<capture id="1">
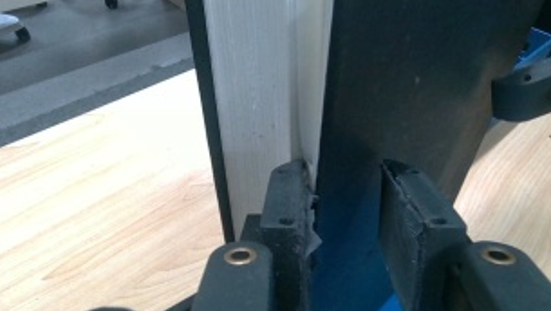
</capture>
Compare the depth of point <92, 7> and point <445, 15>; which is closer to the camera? point <445, 15>
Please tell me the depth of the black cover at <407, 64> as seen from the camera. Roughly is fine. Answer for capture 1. 11 centimeters
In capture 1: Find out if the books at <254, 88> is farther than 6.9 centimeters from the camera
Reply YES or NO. YES
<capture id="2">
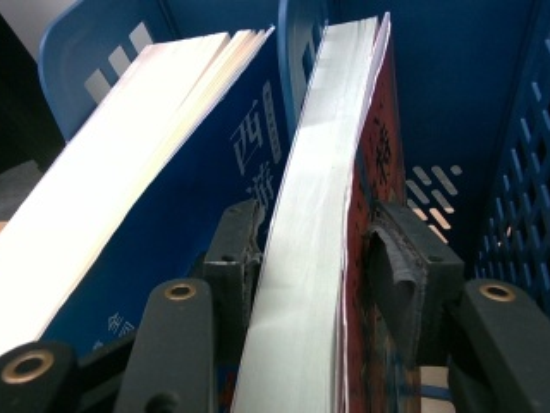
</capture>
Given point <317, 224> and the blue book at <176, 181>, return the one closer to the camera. point <317, 224>
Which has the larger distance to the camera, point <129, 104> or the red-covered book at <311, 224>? point <129, 104>
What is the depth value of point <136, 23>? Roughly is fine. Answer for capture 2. 16 centimeters
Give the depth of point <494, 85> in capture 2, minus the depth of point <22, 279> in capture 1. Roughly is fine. -14 centimeters
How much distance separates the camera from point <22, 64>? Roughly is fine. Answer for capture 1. 163 centimeters
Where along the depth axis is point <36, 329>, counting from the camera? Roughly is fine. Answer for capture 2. 8 centimeters
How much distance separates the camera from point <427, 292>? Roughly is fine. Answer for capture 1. 7 centimeters
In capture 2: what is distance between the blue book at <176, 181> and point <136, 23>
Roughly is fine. 9 centimeters
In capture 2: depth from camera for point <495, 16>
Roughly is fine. 15 centimeters
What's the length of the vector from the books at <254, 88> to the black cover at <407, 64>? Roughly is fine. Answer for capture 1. 4 centimeters
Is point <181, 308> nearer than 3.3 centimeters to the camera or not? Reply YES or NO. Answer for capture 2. NO
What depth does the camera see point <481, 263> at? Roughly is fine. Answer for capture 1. 6 centimeters
